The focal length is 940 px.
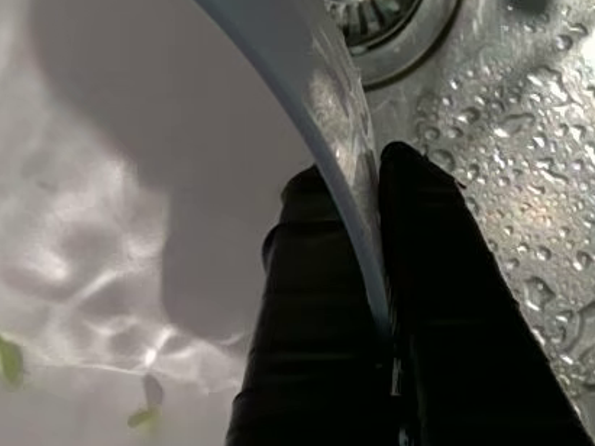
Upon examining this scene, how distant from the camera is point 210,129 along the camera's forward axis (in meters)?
0.161

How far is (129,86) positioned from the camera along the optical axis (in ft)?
0.525

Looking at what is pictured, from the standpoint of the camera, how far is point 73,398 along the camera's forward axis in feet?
0.565

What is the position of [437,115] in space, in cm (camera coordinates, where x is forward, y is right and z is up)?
(40.2, 6.0, 4.6)

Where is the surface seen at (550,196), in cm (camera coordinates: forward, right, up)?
(39.7, 10.7, 1.1)

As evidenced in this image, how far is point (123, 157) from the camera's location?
164 millimetres

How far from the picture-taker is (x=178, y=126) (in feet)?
0.528

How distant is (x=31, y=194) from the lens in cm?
16.8

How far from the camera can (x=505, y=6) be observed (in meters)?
0.372

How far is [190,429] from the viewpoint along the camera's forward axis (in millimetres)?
166

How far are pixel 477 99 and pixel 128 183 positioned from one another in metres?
0.254

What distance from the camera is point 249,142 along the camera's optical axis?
0.530 ft

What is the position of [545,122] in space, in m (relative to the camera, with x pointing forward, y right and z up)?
(0.385, 0.101, 0.041)

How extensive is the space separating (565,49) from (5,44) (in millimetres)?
264
